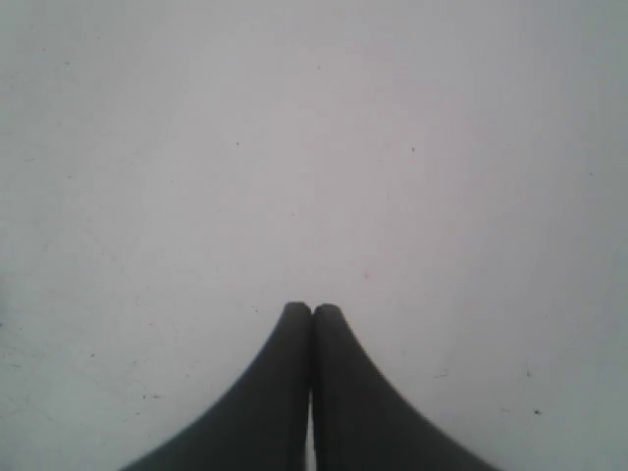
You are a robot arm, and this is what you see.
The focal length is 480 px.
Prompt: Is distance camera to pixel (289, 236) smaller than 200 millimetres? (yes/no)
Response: No.

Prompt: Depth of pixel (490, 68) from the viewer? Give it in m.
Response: Close to 0.308 metres.

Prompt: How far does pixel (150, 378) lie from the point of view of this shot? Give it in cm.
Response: Its depth is about 24.4 centimetres.

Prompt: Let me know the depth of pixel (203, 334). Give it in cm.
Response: Approximately 25.1 centimetres.

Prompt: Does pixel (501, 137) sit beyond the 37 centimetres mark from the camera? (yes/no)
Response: No.

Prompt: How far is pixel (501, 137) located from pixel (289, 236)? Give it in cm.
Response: They're about 14.4 centimetres apart.

